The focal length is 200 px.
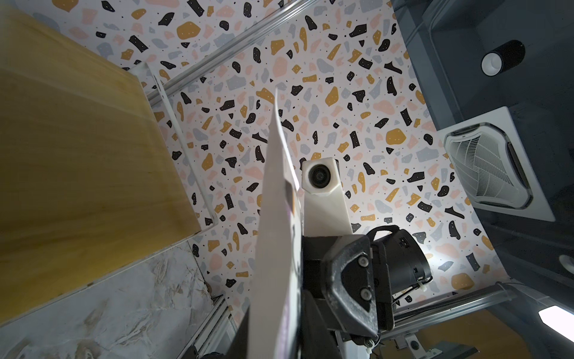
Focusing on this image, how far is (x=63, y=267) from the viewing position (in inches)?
4.60

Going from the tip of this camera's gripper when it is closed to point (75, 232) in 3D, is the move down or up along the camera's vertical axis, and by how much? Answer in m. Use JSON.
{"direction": "up", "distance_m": 0.023}

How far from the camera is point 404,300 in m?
0.669

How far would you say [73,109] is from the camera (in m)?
0.159

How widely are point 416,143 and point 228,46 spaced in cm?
69.2

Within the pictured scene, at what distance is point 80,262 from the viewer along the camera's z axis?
0.125m

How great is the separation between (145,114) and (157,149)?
4.4 centimetres

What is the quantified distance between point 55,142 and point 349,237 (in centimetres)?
22.0

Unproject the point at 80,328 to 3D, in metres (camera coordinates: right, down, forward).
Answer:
(-0.365, 0.239, 0.361)

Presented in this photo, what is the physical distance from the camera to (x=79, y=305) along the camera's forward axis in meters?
0.372

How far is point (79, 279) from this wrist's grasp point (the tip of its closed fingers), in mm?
127

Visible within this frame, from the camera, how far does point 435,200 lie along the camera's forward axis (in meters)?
0.661

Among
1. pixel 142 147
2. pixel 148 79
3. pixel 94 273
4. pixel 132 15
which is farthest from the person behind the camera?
pixel 148 79

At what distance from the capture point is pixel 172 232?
20.5 centimetres

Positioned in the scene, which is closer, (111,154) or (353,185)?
(111,154)

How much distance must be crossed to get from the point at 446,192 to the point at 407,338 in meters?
0.452

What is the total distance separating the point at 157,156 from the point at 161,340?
1.575ft

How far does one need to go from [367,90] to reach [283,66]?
290mm

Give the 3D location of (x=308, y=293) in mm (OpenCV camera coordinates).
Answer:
(11, 44, 88)

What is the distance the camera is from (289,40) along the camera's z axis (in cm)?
67.1

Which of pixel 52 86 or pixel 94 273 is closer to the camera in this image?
pixel 94 273

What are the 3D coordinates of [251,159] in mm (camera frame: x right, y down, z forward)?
(-115, -91, 726)

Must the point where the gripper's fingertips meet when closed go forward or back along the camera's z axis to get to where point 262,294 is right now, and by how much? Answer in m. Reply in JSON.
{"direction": "back", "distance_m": 0.032}

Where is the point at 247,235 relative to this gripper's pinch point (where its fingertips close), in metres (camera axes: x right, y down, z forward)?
(-0.134, 0.118, 0.652)

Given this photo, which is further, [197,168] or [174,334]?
[197,168]

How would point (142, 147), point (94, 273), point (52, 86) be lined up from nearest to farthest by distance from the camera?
point (94, 273)
point (52, 86)
point (142, 147)

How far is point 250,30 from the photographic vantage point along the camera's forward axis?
0.651 metres
